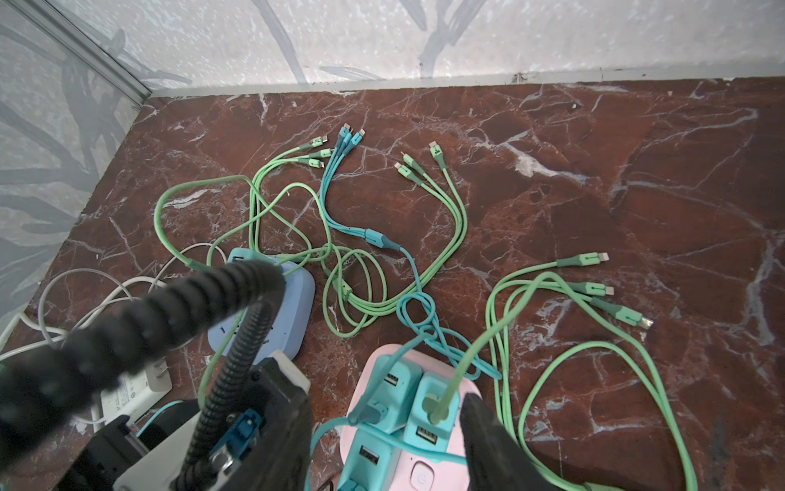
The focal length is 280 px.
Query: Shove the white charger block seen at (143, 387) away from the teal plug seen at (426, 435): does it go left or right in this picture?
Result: left
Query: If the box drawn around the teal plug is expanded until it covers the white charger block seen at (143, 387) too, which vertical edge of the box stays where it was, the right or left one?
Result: right
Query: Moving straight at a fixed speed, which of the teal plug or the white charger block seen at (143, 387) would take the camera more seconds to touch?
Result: the white charger block
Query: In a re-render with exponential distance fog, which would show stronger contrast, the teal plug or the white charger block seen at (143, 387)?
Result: the teal plug
